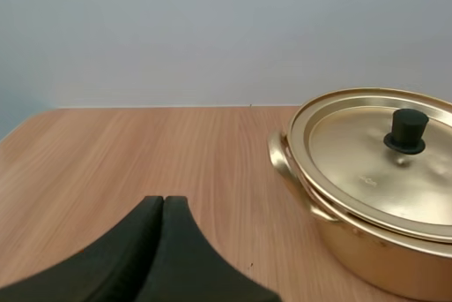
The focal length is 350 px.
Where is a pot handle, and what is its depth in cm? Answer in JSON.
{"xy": [277, 140], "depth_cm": 26.2}
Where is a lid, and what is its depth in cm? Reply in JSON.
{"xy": [391, 155], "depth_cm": 24.0}
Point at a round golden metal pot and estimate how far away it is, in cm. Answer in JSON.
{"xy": [411, 267], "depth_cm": 20.5}
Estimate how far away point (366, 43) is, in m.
0.433
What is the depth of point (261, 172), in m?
0.356
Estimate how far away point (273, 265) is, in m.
0.258
